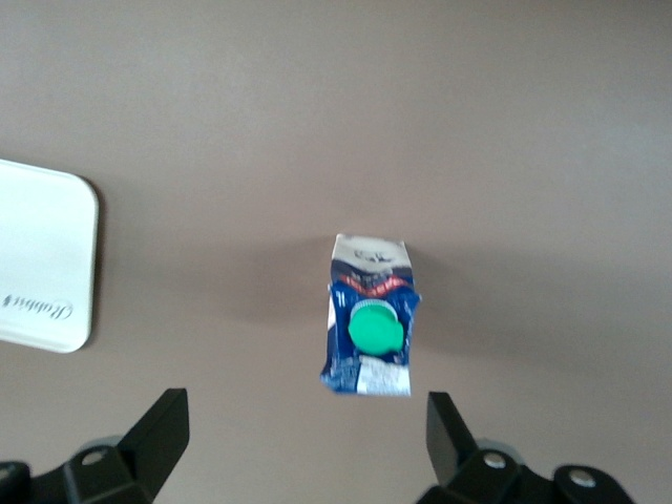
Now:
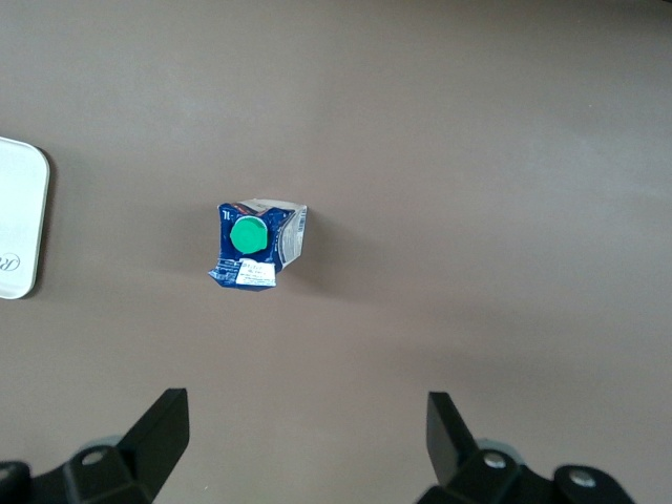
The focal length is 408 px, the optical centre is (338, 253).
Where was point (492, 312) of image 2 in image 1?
[635, 366]
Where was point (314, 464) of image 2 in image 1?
out of view
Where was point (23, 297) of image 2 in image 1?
[78, 350]
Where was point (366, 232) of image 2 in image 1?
[480, 272]
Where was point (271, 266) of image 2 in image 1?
[404, 368]
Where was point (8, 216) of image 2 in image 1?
[56, 259]
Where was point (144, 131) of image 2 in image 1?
[205, 155]
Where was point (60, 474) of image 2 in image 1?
on the gripper
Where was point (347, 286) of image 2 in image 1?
[453, 335]
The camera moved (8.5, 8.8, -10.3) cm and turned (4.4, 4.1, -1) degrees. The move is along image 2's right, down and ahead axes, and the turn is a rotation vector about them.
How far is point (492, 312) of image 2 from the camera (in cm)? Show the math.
Same point in image 1: (635, 366)
Lens distortion: small
Corrected for the turn = (635, 366) rotated by (-4.4, -4.1, 1) degrees = (597, 399)
Parallax in x = 597 - 492 = 105 px
Pixels from centre = 597 - 338 = 259 px
Depth = (focal length * move right - pixels from centre * move ahead) / parallax = (408 * 8.5 - 259 * (-10.3)) / 105 = (3468 - (-2667.7)) / 105 = 6135.7 / 105 = 58.4 cm
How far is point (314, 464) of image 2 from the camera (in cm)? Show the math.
Same point in image 1: out of view, so can't triangulate
Depth ~ 61.8 cm
